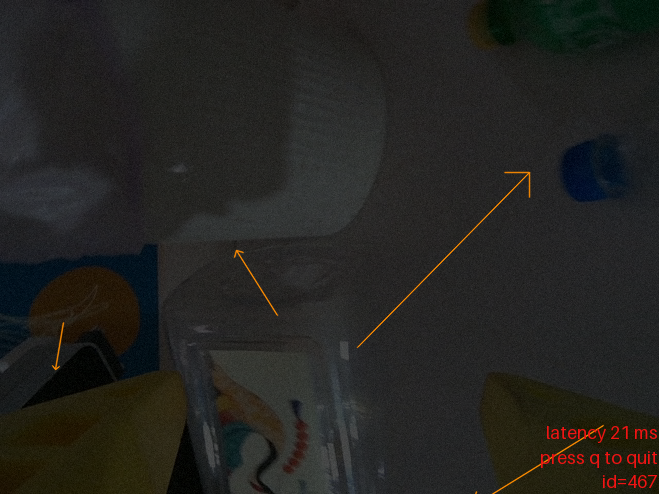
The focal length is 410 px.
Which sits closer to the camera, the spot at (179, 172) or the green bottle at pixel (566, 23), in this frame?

The green bottle at pixel (566, 23)

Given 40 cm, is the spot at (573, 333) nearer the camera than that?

Yep

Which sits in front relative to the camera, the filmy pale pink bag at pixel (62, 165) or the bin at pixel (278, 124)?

The filmy pale pink bag

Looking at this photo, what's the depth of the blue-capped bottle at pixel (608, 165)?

18.0 cm

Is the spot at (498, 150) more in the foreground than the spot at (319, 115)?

Yep

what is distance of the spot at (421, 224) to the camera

33.8 cm

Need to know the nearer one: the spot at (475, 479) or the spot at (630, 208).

The spot at (630, 208)

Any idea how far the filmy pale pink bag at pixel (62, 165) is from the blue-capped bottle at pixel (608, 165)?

29.8 cm

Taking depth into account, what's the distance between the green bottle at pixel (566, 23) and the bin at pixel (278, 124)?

19.5 cm

